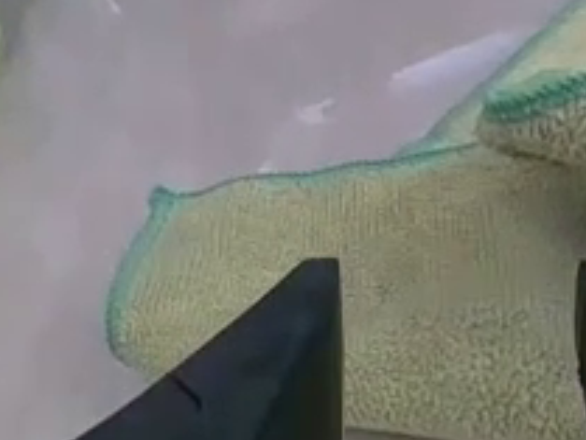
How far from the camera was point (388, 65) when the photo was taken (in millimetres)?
312

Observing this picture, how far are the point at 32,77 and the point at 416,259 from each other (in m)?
0.242

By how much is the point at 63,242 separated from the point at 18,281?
1.8 centimetres

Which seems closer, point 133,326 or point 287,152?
point 133,326

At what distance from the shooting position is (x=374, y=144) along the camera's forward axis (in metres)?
0.281

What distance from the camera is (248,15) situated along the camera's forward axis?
14.85 inches

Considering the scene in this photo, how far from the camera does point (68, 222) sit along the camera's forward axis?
30.8 cm

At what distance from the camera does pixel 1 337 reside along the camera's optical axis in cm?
27.7

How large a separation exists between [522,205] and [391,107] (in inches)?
3.67

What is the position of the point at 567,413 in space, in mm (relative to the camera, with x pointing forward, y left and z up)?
(179, -54, -38)

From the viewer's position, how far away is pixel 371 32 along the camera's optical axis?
1.094 ft

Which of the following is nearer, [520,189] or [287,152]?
[520,189]

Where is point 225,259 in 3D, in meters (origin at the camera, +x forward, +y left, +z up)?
(0.234, 0.016, -0.009)

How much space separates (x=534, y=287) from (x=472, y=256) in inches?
0.71

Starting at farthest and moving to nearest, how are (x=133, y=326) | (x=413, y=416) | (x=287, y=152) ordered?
1. (x=287, y=152)
2. (x=133, y=326)
3. (x=413, y=416)

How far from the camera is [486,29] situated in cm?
30.7

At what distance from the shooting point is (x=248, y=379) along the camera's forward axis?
0.248ft

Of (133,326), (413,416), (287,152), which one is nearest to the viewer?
(413,416)

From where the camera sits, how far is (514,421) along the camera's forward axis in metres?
0.183

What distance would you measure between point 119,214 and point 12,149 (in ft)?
0.264

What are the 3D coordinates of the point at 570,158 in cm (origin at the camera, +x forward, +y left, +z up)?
(17.4, -5.4, 1.2)
